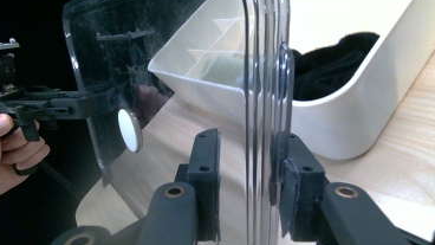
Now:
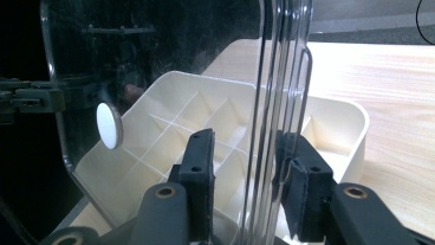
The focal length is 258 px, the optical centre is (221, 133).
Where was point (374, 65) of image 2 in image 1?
out of view
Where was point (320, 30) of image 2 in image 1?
out of view
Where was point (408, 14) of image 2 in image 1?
out of view
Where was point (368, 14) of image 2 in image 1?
out of view
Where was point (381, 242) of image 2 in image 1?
on the gripper
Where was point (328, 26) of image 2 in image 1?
out of view
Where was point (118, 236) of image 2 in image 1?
on the gripper
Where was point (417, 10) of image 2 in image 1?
out of view
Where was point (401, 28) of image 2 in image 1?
out of view
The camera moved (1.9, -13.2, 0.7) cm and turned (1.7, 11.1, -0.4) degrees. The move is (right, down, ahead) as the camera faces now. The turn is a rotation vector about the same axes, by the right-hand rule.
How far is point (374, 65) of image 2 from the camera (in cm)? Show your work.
In image 1: out of view, so can't triangulate
Depth ~ 32.7 cm
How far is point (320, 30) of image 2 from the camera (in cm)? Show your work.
In image 1: out of view, so can't triangulate
Depth ~ 148.3 cm
